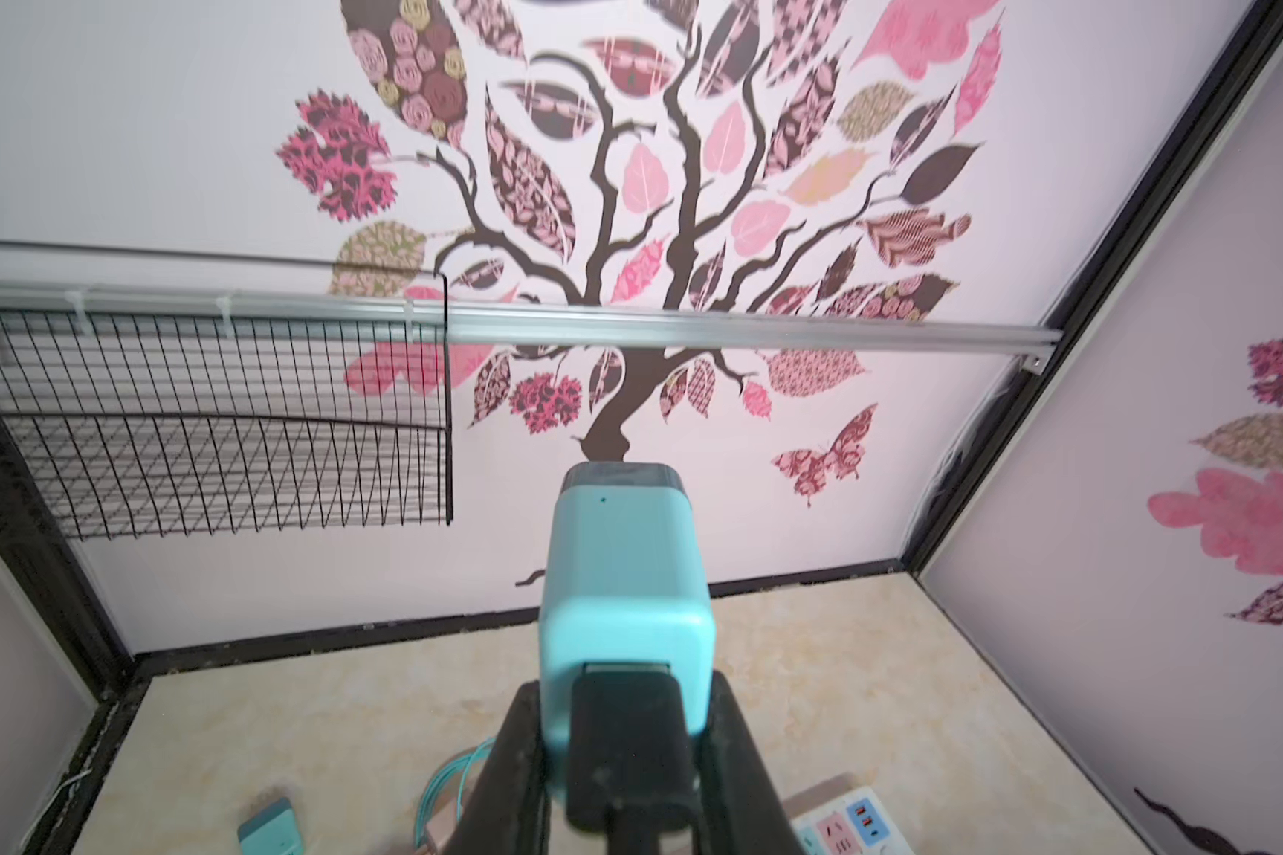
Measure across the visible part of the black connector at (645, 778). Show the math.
Actual span ≈ 1.6 cm
Edges: (566, 778), (694, 778)
Span in pixels = 694 - 566 = 128 px
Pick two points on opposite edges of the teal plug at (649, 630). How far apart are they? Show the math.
Actual span ≈ 2.7 cm
Edges: (540, 632), (716, 630)
Span in pixels = sqrt((716 - 540)^2 + (632 - 630)^2) = 176 px
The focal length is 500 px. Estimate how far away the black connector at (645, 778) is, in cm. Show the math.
Distance = focal length * actual span / span in pixels = 500 * 1.6 / 128 = 6.2 cm
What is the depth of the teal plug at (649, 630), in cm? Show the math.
Distance = focal length * actual span / span in pixels = 500 * 2.7 / 176 = 7.7 cm
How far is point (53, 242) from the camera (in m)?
0.369
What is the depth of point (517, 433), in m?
0.591
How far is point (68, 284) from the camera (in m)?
0.375
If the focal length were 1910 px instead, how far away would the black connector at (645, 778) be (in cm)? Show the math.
Distance = focal length * actual span / span in pixels = 1910 * 1.6 / 128 = 23.9 cm
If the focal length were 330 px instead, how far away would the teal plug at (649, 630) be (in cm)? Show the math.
Distance = focal length * actual span / span in pixels = 330 * 2.7 / 176 = 5.1 cm
